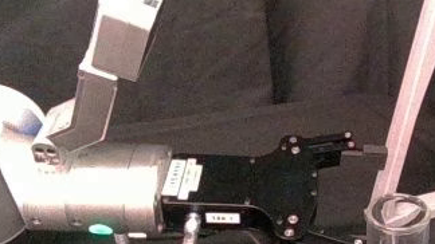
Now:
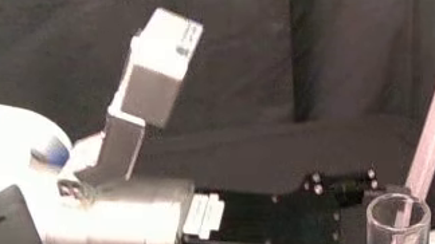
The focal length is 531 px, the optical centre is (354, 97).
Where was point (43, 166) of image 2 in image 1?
[17, 137]
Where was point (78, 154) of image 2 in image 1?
[51, 119]
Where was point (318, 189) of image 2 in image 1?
[295, 150]
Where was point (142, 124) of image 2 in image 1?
[114, 79]
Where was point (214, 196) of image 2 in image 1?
[191, 160]
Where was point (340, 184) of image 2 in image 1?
[317, 145]
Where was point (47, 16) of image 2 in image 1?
[16, 5]
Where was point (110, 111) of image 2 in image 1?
[81, 68]
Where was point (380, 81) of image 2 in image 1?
[357, 60]
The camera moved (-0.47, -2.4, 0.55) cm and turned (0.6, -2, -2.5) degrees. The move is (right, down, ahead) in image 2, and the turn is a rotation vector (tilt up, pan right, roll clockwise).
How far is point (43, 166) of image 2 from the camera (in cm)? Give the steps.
In image 1: (17, 137)
Lens distortion: too large to triangulate
Estimated depth ≈ 32.1 cm
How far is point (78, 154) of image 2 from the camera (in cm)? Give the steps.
In image 1: (51, 119)
Lens distortion: small
Corrected for the turn = (51, 119) rotated by (-0.6, 2, 2.5) degrees = (74, 112)
Shift in y = 112 − 154 = -42 px
Pixels from centre = 112 − 97 = 15 px
Depth = (focal length × move down − pixels from centre × move ahead) / shift = (531 × (-2.4) − 15 × 0.55) / (-42) = (-1274.4 − 8.25) / (-42) = -1282.65 / (-42) = 30.5 cm
